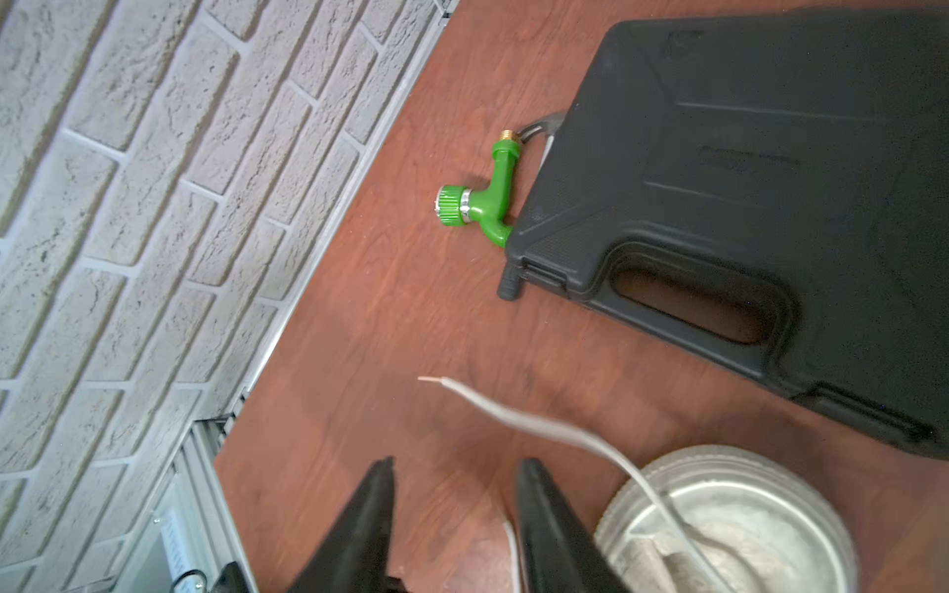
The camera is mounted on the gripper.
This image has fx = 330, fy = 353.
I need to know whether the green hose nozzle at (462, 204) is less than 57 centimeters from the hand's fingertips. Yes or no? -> Yes
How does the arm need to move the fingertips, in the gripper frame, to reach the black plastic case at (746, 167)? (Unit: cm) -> Right by 15.0 centimeters, up by 6.4 centimeters, forward by 12.2 centimeters
